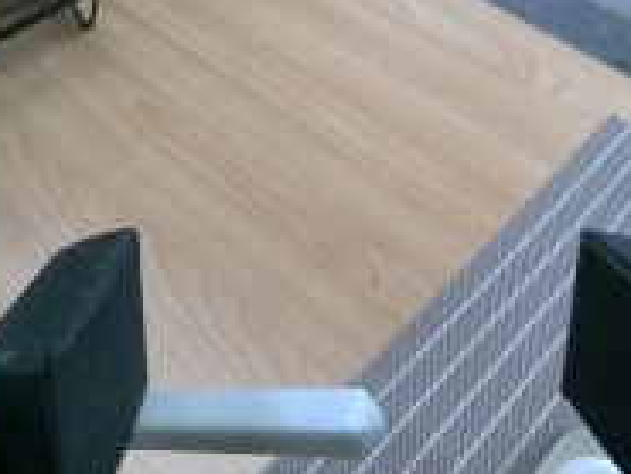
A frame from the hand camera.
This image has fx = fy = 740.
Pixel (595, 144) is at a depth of 386mm.
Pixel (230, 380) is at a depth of 284mm.
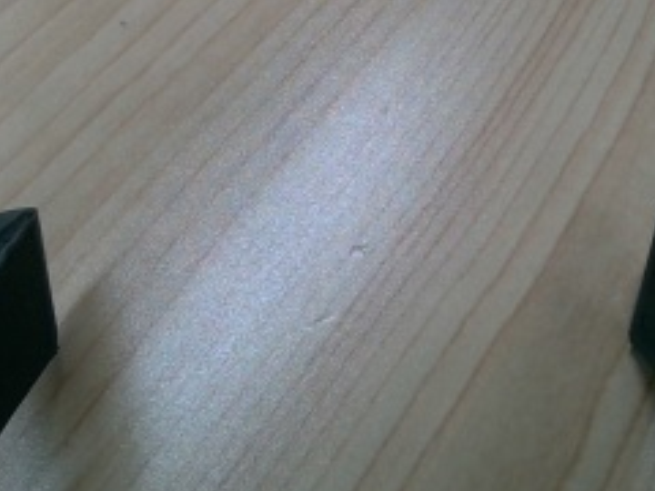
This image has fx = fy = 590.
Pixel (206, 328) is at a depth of 100mm.
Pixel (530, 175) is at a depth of 111mm.
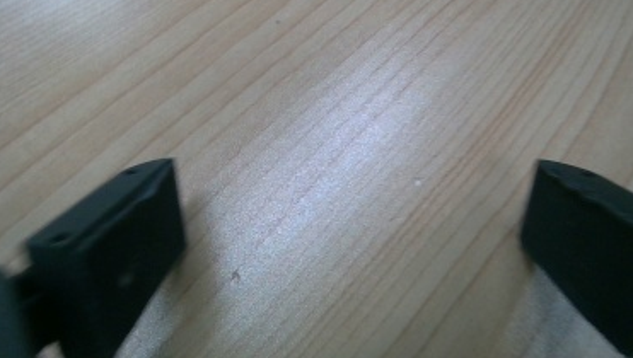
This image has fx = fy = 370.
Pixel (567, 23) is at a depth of 125mm.
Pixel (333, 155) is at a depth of 108mm.
